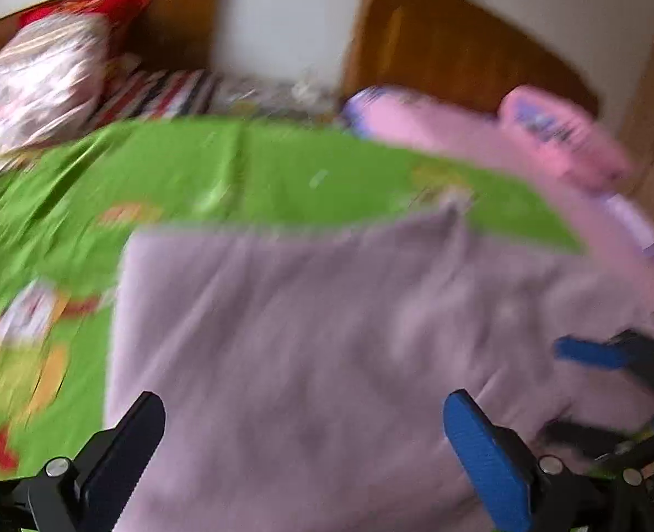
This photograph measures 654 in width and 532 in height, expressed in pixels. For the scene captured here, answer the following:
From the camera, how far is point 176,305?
0.187m

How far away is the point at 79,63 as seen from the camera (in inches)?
28.10

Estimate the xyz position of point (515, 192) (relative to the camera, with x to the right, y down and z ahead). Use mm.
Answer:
(361, -148, 576)

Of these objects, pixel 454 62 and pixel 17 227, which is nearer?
pixel 17 227

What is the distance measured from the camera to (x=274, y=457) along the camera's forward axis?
5.92 inches

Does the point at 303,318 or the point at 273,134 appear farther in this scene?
the point at 273,134

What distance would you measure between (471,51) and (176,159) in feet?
5.428

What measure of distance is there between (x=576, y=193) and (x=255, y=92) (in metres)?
1.419

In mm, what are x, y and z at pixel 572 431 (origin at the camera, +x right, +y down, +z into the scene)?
(133, 82, 131)

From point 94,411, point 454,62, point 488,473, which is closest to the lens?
point 488,473

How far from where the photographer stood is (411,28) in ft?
4.118

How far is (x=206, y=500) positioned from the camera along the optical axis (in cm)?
12.7

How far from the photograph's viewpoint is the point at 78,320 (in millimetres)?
191

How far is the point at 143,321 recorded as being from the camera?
0.176 metres

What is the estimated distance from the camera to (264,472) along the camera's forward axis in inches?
5.65

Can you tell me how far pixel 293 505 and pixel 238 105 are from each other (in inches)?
49.64

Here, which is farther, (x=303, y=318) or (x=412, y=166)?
(x=412, y=166)

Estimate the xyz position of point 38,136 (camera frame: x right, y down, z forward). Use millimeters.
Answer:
(-692, -347, 571)

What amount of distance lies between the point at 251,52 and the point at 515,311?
155.8 cm

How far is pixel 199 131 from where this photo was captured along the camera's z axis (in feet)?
1.413

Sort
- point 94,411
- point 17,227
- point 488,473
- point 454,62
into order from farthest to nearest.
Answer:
point 454,62
point 17,227
point 94,411
point 488,473

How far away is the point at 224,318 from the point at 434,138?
39.26 inches

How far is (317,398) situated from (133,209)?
0.799ft
